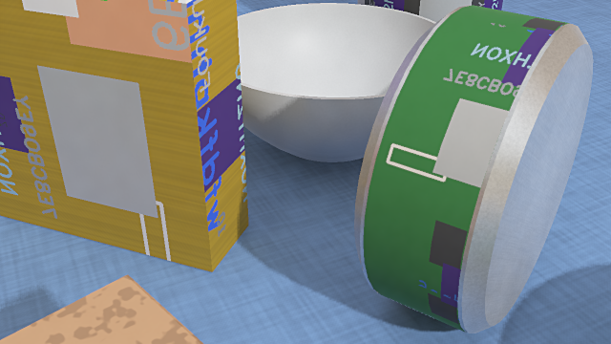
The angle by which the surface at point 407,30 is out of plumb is 13°.
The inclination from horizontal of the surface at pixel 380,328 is 0°.
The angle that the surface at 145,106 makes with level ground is 90°.
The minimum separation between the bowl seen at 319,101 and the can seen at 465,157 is 2.0 centimeters.
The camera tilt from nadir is 58°.
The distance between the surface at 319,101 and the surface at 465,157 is 8.9 centimeters.
